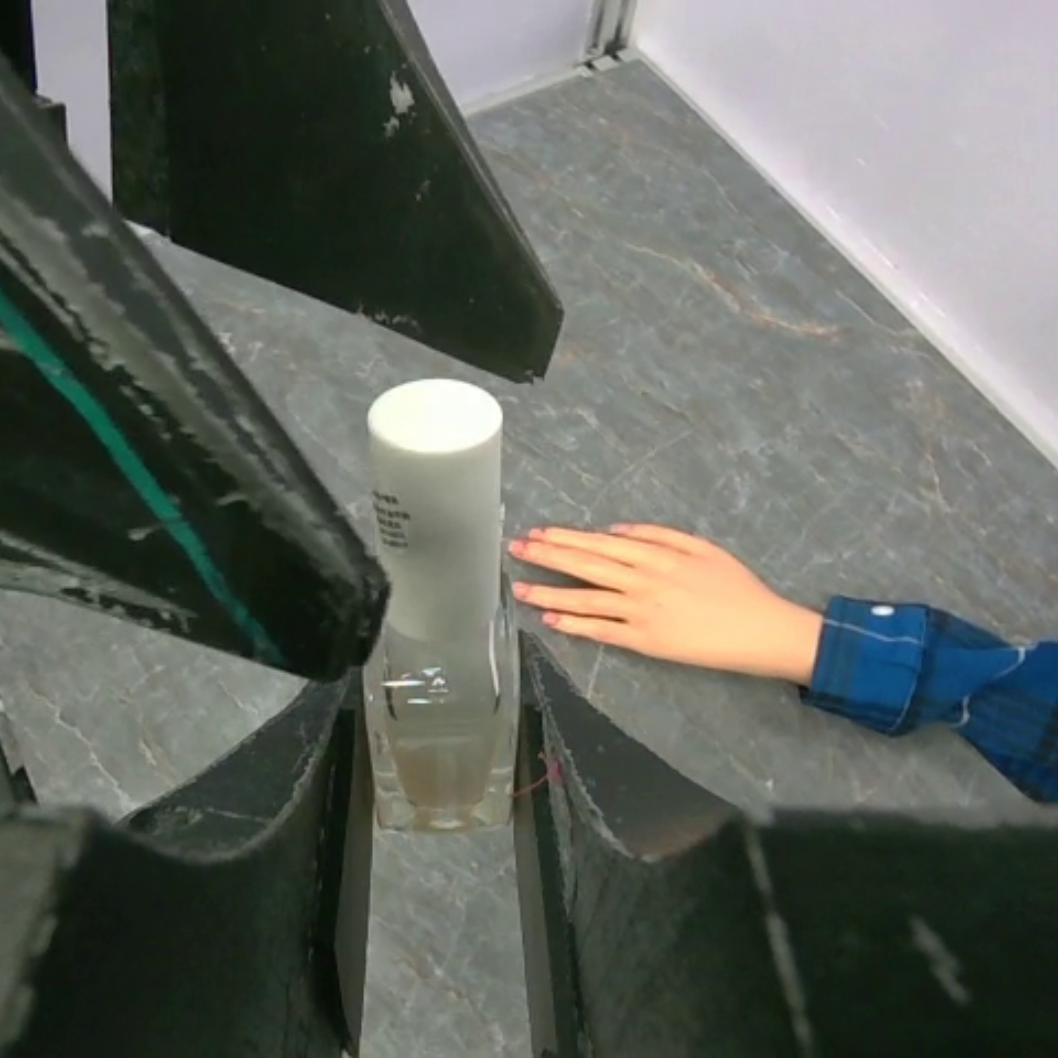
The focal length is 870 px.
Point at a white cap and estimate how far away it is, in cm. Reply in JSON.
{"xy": [433, 497], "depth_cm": 9.7}
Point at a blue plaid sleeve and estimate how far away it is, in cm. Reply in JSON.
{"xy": [988, 702], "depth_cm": 48.0}
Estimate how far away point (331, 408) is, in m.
0.610
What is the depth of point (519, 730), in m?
0.118
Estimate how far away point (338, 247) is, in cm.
13.2
